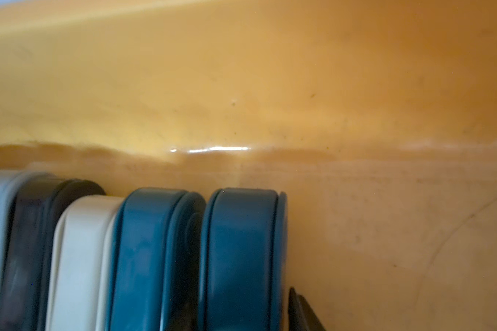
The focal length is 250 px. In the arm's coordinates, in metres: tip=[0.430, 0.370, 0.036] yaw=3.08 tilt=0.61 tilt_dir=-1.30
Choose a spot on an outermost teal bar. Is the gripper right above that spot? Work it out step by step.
Outermost teal bar: pixel (240, 273)
Going straight down, the gripper lands at: (251, 310)
Gap right in the picture ≈ 0.000 m
Gap up in the picture ≈ 0.016 m
Picture right, in the arm's axes = (cos(yaw), sin(yaw)) = (cos(3.08), sin(3.08)) = (-0.998, 0.062)
Picture up, in the arm's axes = (-sin(yaw), cos(yaw)) = (-0.062, -0.998)
Move = gap right · picture right + gap up · picture up = 0.000 · (-0.998, 0.062) + 0.016 · (-0.062, -0.998) = (-0.001, -0.016) m
Goal = tip + move = (0.430, 0.370) + (-0.001, -0.016) = (0.429, 0.354) m
Distance to move = √((-0.001)² + (-0.016)²) = 0.016 m
Lined up (within 0.02 m)? 0.016 < 0.02, so yes
